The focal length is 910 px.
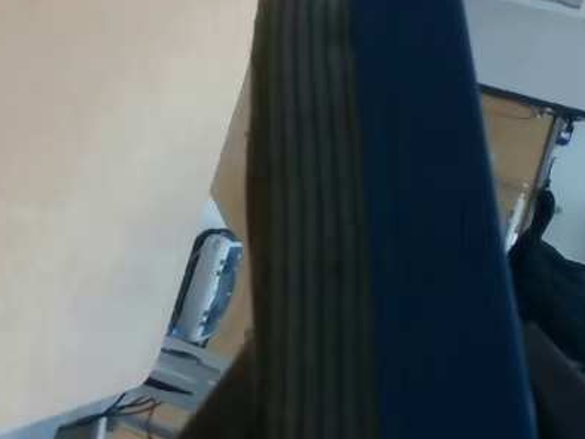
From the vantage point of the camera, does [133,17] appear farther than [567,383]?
Yes

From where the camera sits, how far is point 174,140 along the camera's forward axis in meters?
0.770

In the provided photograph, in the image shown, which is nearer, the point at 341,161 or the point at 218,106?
the point at 341,161

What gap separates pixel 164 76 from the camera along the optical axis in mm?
718

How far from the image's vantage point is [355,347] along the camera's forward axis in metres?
0.081

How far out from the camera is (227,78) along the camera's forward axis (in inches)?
32.54

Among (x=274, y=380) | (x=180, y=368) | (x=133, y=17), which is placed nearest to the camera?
(x=274, y=380)

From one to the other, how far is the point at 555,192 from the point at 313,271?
4.539 metres

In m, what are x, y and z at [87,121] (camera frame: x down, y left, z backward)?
(-0.068, 0.141, -0.639)

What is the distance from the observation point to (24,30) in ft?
1.796

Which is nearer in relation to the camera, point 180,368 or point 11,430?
point 11,430

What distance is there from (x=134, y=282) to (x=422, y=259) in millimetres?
718

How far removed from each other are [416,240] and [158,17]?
627mm

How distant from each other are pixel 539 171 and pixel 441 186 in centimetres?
427.8

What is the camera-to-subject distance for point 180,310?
4.514 ft

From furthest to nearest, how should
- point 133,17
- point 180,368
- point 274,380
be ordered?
1. point 180,368
2. point 133,17
3. point 274,380

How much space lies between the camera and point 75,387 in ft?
2.445

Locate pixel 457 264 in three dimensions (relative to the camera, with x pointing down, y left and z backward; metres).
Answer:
(0.004, -0.015, -0.083)

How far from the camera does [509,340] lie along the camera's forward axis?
0.081m

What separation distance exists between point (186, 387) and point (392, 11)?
1124mm

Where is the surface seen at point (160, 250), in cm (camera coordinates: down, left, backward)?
(2.7, 11.5, -80.9)

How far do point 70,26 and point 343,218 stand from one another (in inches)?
21.14

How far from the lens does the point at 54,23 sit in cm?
57.1
